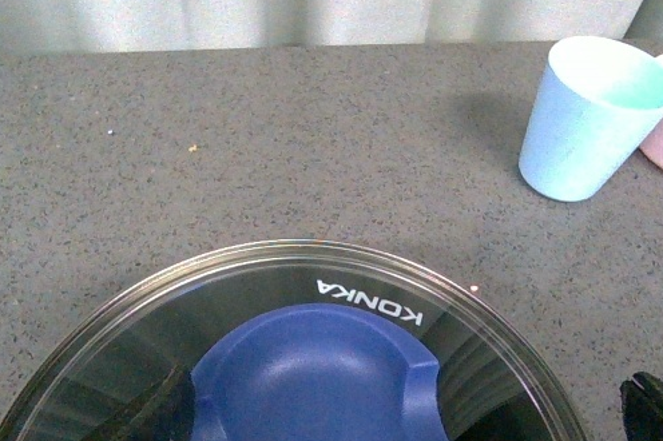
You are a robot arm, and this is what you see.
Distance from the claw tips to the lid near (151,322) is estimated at 9.9 cm.
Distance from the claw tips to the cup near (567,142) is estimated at 26.2 cm.
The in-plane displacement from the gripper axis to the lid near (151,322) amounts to 7.3 cm to the left and 2.7 cm down.
